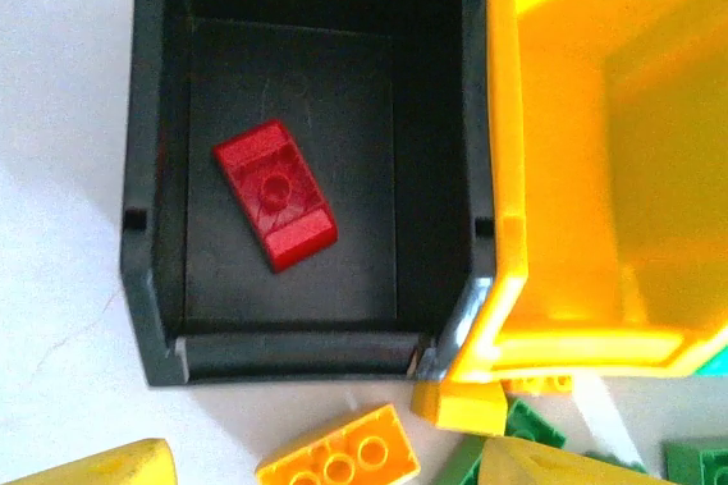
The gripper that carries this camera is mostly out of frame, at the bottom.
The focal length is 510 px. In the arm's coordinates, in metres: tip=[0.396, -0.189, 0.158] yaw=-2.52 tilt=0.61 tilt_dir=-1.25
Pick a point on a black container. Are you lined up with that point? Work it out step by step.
Black container: pixel (351, 56)
Where the gripper would land if it went straight down: (266, 392)
Offset right in the picture ~ 0.041 m
Offset up in the picture ~ 0.161 m
Picture right, in the arm's axes = (cos(yaw), sin(yaw)) = (cos(-2.52), sin(-2.52)) = (-0.813, -0.582)
Picture up, in the arm's axes = (-sin(yaw), cos(yaw)) = (0.582, -0.813)
Move = offset right * picture right + offset up * picture up = 0.041 * (-0.813, -0.582) + 0.161 * (0.582, -0.813) = (0.060, -0.155) m
Goal = tip + move = (0.396, -0.189) + (0.060, -0.155) = (0.456, -0.344) m
Length of the move = sqrt(0.060**2 + (-0.155)**2) = 0.166 m
Lined up (within 0.02 m)? 0.166 >= 0.02, so no
